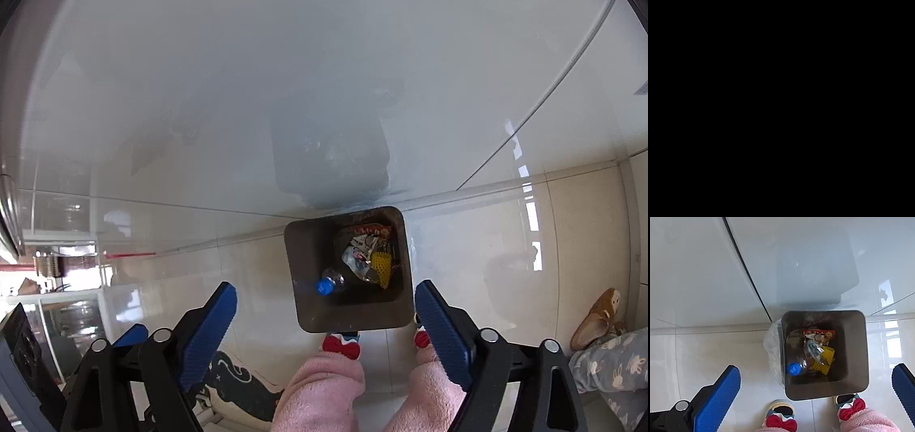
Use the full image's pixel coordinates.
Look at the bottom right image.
Query: what is distance between the dark square bin at (858, 351) and the pale tiled floor at (665, 361)
In inches, please. Round it. Leave out the unit.
Result: 32
Query: Is the distance from the camera to point (785, 256) smaller than the distance from the camera to the pale tiled floor at (665, 361)? Answer yes or no.
Result: yes
Query: Pick the nearer of the dark square bin at (858, 351) and point (894, 401).
Result: dark square bin at (858, 351)
Query: I'd like to know the distance between point (885, 381) and the crumpled snack wrapper at (815, 343). In inches, please. Round it. Leave out the unit.
Result: 18
Query: What is the direct line distance between point (789, 375) and point (765, 370) (inches)? Round it. Leave out the unit.
Result: 10
Query: Find which of point (789, 375) and point (765, 370) lies farther from the camera.
Result: point (765, 370)
Query: Work out which of the crumpled snack wrapper at (815, 343) and point (885, 381) is closer to the camera.
Result: crumpled snack wrapper at (815, 343)
Query: Along the viewing direction, how far away is point (849, 256) (inches)? Round it. Leave out the unit.
Result: 8
